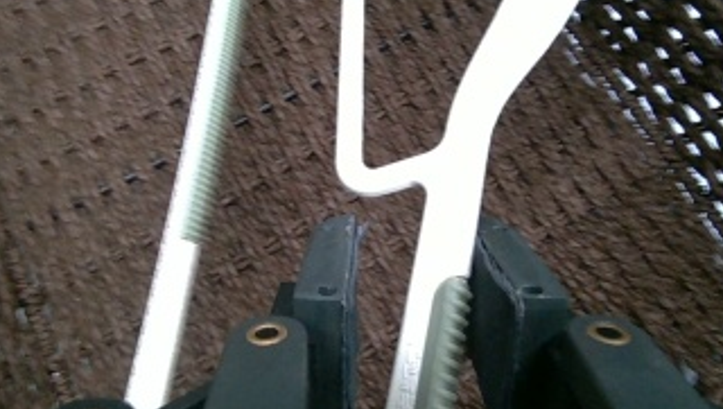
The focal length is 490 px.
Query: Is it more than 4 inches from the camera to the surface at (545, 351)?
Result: Nope.
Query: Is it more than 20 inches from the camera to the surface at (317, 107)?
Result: Nope.
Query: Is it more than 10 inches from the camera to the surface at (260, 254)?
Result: Nope.
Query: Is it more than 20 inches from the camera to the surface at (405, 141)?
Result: Nope.
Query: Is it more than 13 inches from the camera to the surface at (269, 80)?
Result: Nope.
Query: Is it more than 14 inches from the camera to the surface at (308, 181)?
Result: Nope.
